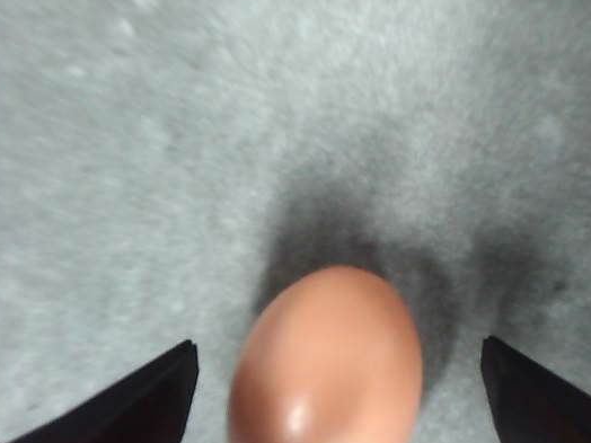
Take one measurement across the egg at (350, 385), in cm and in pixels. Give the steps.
True size ≈ 4.3 cm
Edges: (231, 385), (421, 385)
Size in pixels = 421 - 231 = 190 px
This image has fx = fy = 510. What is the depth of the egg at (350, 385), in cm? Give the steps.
Depth = focal length * true size / size in pixels = 510 * 4.3 / 190 = 11.5 cm
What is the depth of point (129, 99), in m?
0.155
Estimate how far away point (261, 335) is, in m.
0.116
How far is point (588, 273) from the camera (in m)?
0.132
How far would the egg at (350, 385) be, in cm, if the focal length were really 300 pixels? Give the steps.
Depth = focal length * true size / size in pixels = 300 * 4.3 / 190 = 6.8 cm
